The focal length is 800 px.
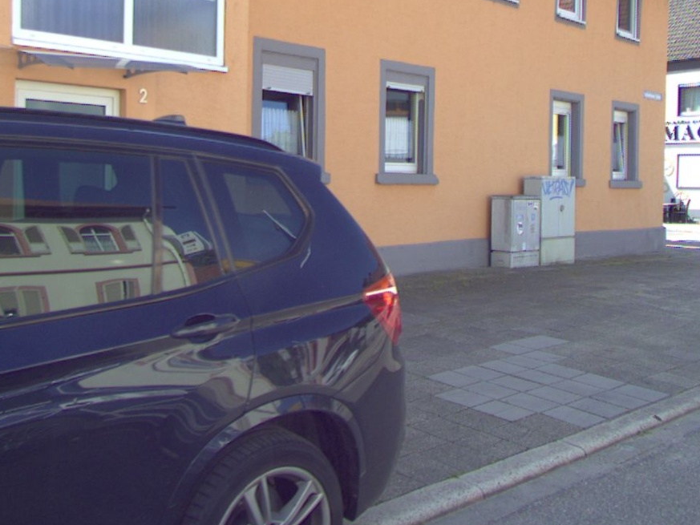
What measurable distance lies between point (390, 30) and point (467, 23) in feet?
6.00

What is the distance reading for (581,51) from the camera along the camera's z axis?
14.9 meters

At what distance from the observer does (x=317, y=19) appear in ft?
32.2

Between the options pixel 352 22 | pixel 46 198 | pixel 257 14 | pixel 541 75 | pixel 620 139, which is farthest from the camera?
pixel 620 139

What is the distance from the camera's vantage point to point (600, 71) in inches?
613

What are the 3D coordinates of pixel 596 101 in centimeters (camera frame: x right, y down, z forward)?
(457, -294, 1543)

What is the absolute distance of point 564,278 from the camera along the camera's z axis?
1134 cm

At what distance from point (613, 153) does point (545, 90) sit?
9.33 feet

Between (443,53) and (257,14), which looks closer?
(257,14)

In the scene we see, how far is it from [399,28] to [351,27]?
100 cm

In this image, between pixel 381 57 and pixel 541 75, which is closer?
pixel 381 57

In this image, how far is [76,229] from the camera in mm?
2153

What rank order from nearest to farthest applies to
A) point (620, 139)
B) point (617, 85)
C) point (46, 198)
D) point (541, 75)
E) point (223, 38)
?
point (46, 198)
point (223, 38)
point (541, 75)
point (617, 85)
point (620, 139)

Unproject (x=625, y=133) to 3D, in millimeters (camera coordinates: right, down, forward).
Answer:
(5643, -2610, 17151)

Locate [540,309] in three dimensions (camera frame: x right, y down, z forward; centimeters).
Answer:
(204, 47, 904)

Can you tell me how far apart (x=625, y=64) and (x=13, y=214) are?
1596 centimetres

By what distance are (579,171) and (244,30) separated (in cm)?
837

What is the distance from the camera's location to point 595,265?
13196 millimetres

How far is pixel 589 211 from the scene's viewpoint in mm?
15509

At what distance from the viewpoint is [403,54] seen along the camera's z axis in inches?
438

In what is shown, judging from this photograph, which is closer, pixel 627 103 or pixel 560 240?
pixel 560 240

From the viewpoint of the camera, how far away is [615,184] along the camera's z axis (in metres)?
16.2

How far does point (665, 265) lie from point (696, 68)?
22.4m
